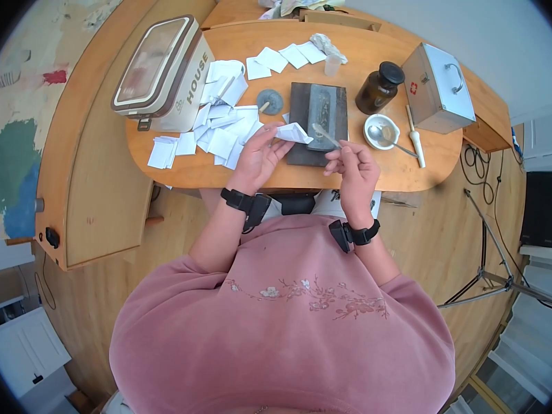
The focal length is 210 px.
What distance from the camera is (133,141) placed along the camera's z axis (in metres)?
0.542

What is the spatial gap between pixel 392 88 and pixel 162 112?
527mm

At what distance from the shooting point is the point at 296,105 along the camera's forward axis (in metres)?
0.483

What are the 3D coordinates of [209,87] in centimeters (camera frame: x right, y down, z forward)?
(-18.8, -33.4, 50.4)

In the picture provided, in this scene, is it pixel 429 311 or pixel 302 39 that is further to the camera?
pixel 302 39

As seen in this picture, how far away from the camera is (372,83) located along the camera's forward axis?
39.5cm

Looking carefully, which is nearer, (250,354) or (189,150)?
(250,354)

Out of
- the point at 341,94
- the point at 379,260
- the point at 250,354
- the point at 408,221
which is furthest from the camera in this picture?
the point at 408,221

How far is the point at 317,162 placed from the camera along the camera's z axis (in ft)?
1.576

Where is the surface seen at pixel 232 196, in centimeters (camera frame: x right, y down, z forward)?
(-8.8, -2.1, 42.6)

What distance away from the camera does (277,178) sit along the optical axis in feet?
1.704

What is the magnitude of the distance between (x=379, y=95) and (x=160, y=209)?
4.300 ft

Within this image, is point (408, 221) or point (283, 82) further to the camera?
point (408, 221)

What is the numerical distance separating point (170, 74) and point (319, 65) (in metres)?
0.406

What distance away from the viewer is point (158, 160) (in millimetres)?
535

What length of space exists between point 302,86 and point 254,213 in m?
0.344

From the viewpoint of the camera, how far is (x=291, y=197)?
0.739 meters

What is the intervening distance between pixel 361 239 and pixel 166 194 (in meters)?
1.200

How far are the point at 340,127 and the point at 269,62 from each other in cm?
29.2

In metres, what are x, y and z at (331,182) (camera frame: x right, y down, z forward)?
(0.144, -0.064, 0.536)

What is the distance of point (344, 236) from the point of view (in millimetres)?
412

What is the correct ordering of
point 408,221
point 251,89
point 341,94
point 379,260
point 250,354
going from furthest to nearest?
1. point 408,221
2. point 251,89
3. point 341,94
4. point 379,260
5. point 250,354

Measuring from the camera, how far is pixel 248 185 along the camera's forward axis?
42.6 cm
